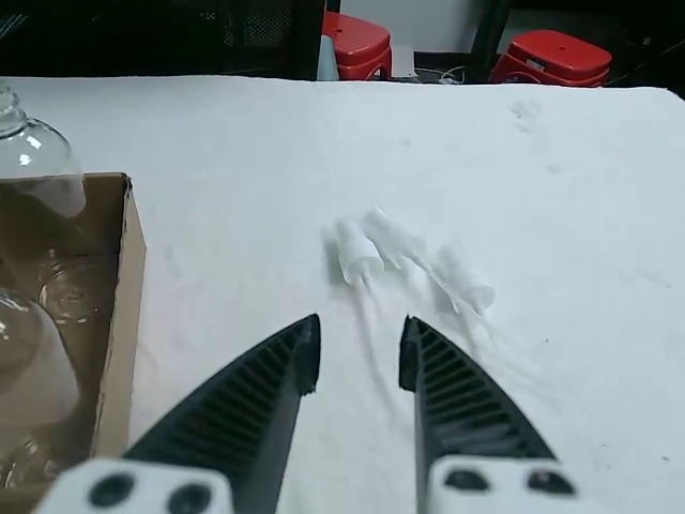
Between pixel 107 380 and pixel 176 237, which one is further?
pixel 176 237

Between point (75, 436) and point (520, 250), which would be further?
point (520, 250)

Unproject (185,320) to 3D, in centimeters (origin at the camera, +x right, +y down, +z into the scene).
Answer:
(-7.6, 3.5, 24.5)

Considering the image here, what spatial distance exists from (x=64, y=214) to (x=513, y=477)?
0.756 ft

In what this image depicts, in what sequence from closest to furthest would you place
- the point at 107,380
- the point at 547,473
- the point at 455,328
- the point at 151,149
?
the point at 547,473 → the point at 107,380 → the point at 455,328 → the point at 151,149

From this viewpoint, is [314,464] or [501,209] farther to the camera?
[501,209]

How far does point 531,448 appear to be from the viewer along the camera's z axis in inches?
3.33

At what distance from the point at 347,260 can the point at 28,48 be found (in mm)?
493

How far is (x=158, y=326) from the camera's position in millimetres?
242

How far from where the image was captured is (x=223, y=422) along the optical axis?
92 millimetres

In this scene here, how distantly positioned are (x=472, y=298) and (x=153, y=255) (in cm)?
17.8

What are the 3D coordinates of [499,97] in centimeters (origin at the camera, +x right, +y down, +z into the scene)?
(14.0, -13.1, 42.2)

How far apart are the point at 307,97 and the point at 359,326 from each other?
22.9 centimetres

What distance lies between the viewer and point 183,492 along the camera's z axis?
0.071 metres

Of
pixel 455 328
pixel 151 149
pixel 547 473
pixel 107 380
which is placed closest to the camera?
pixel 547 473

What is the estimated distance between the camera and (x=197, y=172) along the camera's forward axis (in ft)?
1.079

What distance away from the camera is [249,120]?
1.234 ft

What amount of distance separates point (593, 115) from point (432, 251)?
23.3 cm

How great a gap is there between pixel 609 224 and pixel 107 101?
37.6 cm

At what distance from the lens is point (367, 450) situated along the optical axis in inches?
8.14

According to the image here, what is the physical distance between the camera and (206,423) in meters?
0.092

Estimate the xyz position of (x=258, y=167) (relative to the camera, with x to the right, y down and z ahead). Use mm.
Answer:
(-55, -57, 336)

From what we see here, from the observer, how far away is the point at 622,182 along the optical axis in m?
0.351
